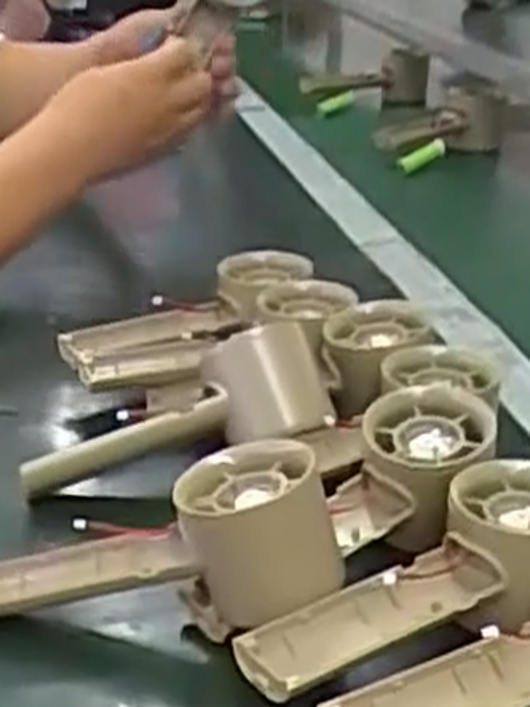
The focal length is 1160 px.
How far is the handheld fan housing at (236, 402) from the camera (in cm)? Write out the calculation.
Edge pixels: (18, 471), (328, 396)
Actual span ≈ 15.4 cm
Span in the image = √((328 - 18)² + (471 - 396)²) = 319 px
Distance = focal length × actual span / span in the image = 1160 × 15.4 / 319 = 56.0 cm
